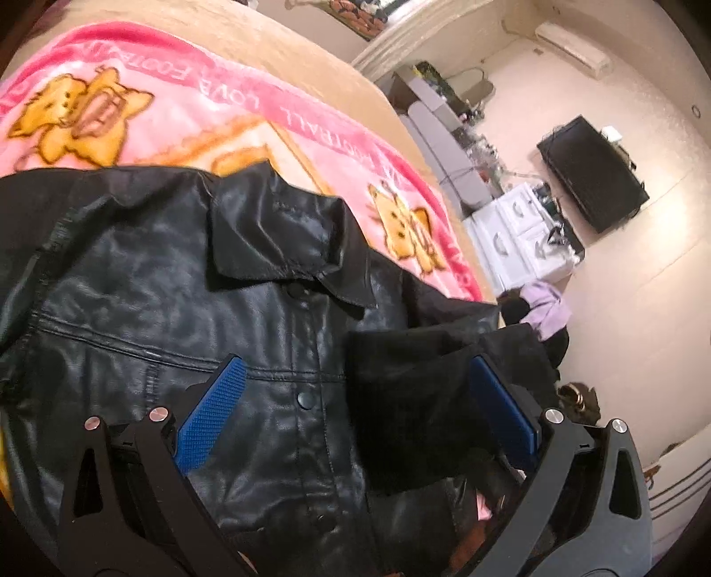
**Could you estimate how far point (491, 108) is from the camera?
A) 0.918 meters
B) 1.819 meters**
B

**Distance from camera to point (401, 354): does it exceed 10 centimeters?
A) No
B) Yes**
B

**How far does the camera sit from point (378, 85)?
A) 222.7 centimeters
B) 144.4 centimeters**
A

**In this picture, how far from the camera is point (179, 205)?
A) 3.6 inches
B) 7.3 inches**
B

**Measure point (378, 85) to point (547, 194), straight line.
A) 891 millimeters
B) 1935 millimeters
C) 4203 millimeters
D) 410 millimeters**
B

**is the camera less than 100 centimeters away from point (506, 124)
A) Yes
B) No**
B

